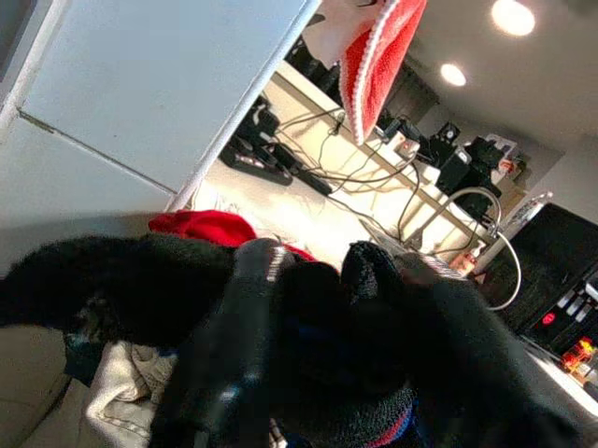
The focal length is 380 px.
Which has the larger depth value, the spot at (x=370, y=75) or the spot at (x=82, y=39)?
(a) the spot at (x=370, y=75) (b) the spot at (x=82, y=39)
Answer:
(a) the spot at (x=370, y=75)
is the spot at (x=34, y=97) further away than 10 centimetres from cam
(a) Yes (b) No
Answer:
(a) Yes
farther from camera: the spot at (x=234, y=91) or the spot at (x=66, y=83)?
(a) the spot at (x=234, y=91) (b) the spot at (x=66, y=83)
Answer:
(a) the spot at (x=234, y=91)
Find the real distance, not the image one, between the spot at (x=276, y=267) and the spot at (x=82, y=39).
(a) 6.0 centimetres (b) 46.5 centimetres (c) 23.5 centimetres (d) 11.9 centimetres
Answer:
(c) 23.5 centimetres
Which of the two, the spot at (x=275, y=18) or the spot at (x=276, y=267), is further from the camera?
(a) the spot at (x=276, y=267) (b) the spot at (x=275, y=18)
Answer:
(b) the spot at (x=275, y=18)
